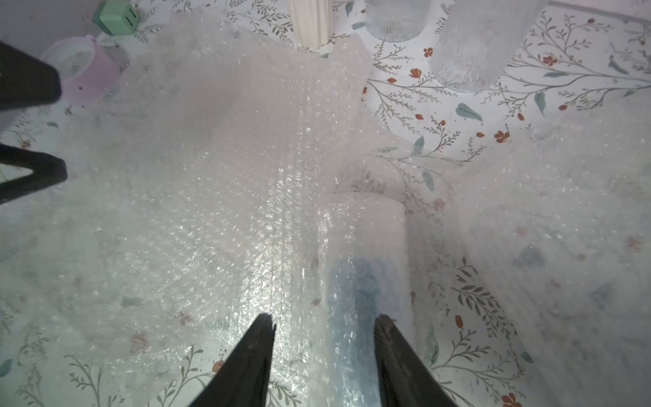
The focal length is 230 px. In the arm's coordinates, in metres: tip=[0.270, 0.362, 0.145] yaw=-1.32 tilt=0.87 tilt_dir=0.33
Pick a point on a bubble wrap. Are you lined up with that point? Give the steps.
Bubble wrap: at (554, 205)
Where the gripper would land if lowered straight down: (337, 315)
Gap right in the picture ≈ 0.222 m
Gap up in the picture ≈ 0.096 m
Picture right, in the arm's axes = (cos(yaw), sin(yaw)) = (cos(-1.32), sin(-1.32)) = (0.248, -0.969)
Picture up, in the arm's axes = (-sin(yaw), cos(yaw)) = (0.969, 0.248)
Move = gap right × picture right + gap up × picture up = 0.222 × (0.248, -0.969) + 0.096 × (0.969, 0.248) = (0.148, -0.191) m
Goal = tip + move = (0.270, 0.362) + (0.148, -0.191) = (0.418, 0.171) m
Distance to move = √(0.148² + (-0.191)²) = 0.242 m
Lined up (within 0.02 m)? 0.242 ≥ 0.02, so no
